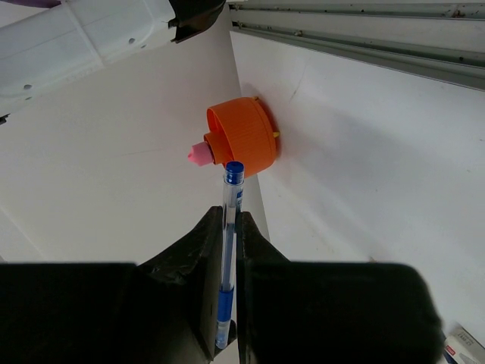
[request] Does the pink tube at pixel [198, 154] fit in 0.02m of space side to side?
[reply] No
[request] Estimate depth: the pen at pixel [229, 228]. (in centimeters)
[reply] About 14.7cm from the camera.
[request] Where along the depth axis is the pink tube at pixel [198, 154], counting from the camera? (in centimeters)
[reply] 54.3cm from the camera.
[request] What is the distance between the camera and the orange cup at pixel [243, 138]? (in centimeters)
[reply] The orange cup at pixel [243, 138] sits about 50.9cm away.
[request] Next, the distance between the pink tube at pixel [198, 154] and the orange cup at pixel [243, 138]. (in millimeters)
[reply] Just about 91mm.
